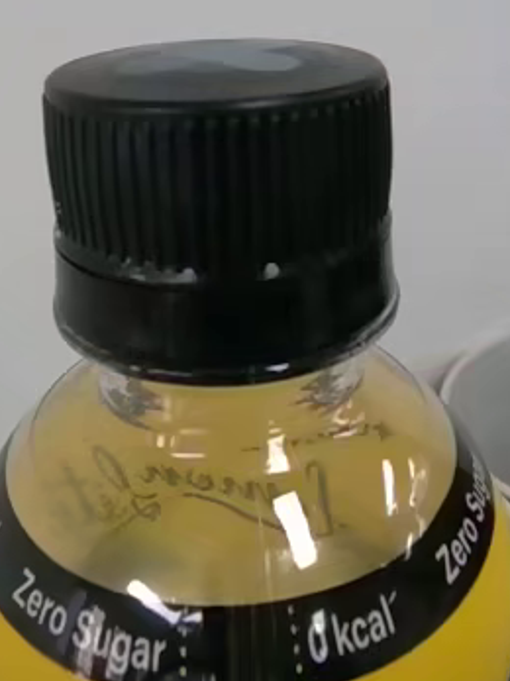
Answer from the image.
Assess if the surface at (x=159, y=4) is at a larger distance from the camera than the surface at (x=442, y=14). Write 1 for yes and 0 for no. 0
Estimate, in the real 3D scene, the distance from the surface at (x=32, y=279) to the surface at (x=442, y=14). 0.281 meters
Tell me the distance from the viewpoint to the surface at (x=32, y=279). 0.389 meters
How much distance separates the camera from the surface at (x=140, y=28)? 0.382 meters
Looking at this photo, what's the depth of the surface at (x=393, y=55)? 0.437 meters
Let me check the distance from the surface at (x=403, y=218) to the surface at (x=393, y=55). 0.099 meters
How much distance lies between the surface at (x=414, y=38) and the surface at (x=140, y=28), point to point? 0.164 meters
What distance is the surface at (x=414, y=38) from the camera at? 0.440 meters
